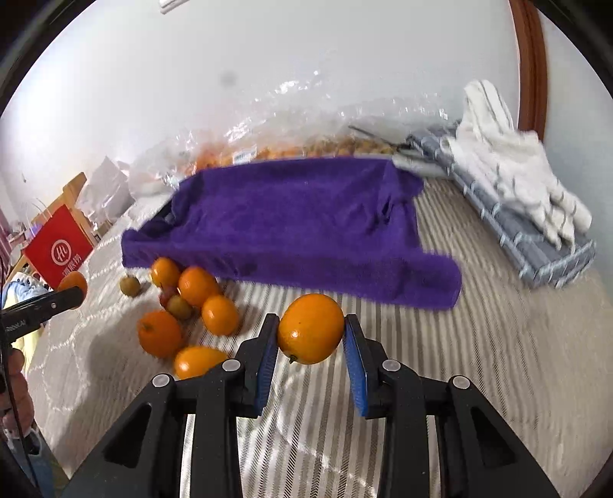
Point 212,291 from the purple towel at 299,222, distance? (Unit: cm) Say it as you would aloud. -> thirteen centimetres
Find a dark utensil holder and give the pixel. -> not in the image
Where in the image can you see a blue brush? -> blue brush not found
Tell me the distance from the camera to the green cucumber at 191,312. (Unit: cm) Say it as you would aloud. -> green cucumber not visible
